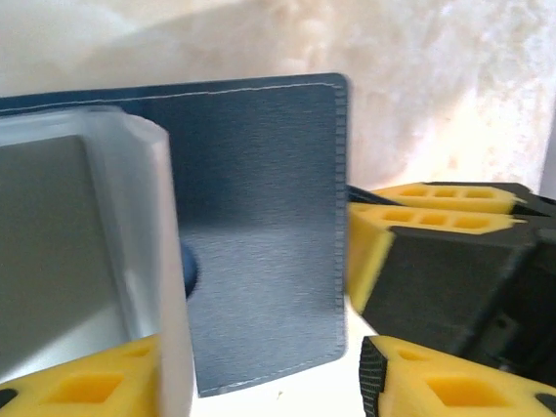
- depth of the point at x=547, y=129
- 45.6 centimeters
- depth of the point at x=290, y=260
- 12.4 centimeters
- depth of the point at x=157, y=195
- 7.7 centimeters
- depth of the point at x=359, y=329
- 24.2 centimeters
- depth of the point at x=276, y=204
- 11.7 centimeters
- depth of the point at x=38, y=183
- 9.1 centimeters
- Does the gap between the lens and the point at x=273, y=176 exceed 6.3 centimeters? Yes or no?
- Yes
